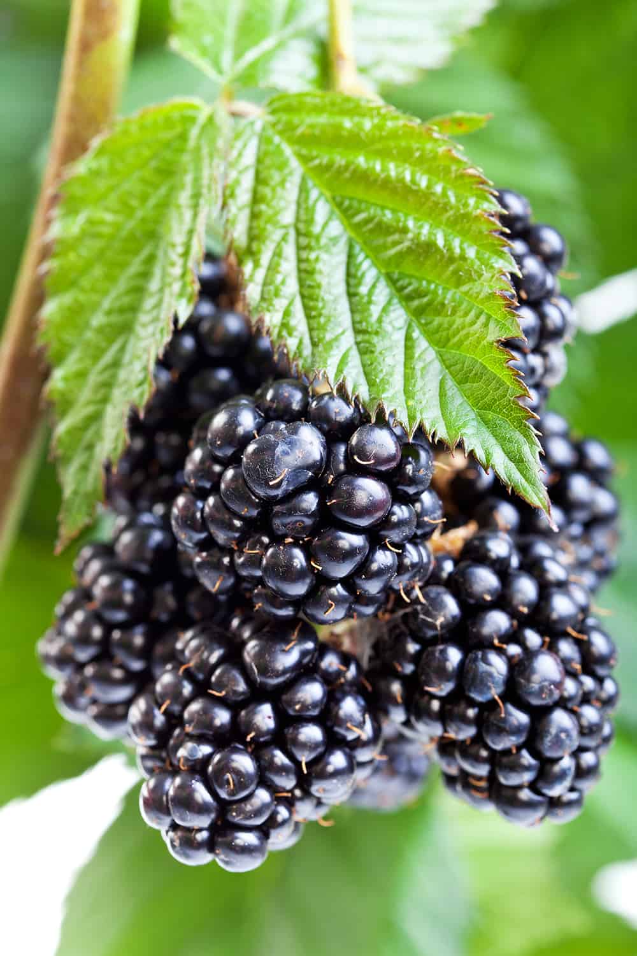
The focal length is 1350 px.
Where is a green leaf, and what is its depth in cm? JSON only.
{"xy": [122, 280], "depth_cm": 13.0}
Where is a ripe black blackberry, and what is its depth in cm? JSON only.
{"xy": [502, 680], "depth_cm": 11.8}
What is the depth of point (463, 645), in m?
0.120
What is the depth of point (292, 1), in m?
0.147
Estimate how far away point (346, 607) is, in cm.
11.1
